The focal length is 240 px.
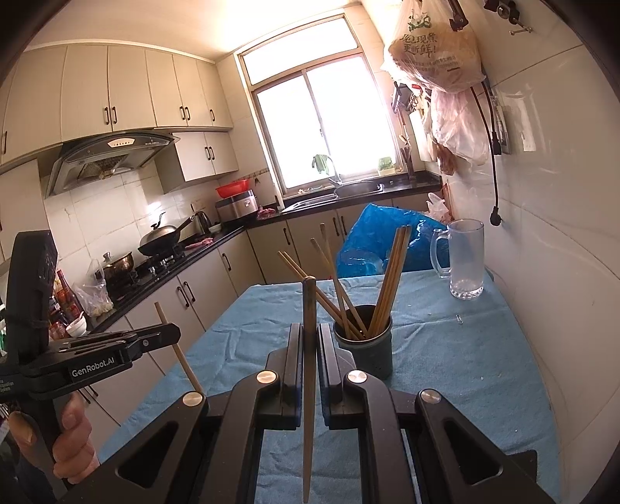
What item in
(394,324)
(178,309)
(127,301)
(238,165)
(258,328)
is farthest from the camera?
(238,165)

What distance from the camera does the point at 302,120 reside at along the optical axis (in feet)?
6.12

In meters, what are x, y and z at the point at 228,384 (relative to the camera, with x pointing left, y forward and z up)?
(0.143, 0.386, -0.213)

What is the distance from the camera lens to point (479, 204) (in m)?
0.65

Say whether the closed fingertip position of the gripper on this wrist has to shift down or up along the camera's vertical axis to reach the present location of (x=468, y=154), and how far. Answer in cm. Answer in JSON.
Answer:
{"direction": "up", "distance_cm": 34.6}

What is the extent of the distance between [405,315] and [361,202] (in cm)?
112.9

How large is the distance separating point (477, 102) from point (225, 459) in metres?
0.75

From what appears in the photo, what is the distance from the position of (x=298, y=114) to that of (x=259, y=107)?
1.355 feet

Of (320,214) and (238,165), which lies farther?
(238,165)

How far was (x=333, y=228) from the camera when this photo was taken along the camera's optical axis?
1561mm

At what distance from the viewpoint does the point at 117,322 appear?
789 mm

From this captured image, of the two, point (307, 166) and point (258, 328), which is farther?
point (307, 166)

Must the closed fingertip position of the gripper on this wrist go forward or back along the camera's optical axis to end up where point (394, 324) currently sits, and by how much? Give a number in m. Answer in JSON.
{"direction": "forward", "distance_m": 0.294}

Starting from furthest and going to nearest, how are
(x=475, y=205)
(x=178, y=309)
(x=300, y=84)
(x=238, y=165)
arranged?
(x=238, y=165) → (x=300, y=84) → (x=178, y=309) → (x=475, y=205)

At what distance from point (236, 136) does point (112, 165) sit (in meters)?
1.29

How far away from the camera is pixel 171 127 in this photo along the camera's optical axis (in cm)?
127.8

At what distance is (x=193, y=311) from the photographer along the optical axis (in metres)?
1.24

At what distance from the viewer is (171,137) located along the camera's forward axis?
120.3 cm

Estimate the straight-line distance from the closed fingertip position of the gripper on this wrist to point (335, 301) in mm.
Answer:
438

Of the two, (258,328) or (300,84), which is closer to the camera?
(258,328)

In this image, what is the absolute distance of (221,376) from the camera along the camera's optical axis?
1.349 feet

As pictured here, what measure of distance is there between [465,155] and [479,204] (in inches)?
10.39

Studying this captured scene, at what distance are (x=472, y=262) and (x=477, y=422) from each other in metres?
0.30

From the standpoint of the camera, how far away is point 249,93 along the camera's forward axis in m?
1.80

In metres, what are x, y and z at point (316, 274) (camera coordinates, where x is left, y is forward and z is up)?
(-0.078, 1.769, -0.044)

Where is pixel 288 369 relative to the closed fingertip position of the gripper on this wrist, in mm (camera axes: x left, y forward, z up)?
(8, -47, -1)

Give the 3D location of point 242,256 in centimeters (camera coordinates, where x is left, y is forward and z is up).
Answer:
(46.7, 171.0, 9.0)
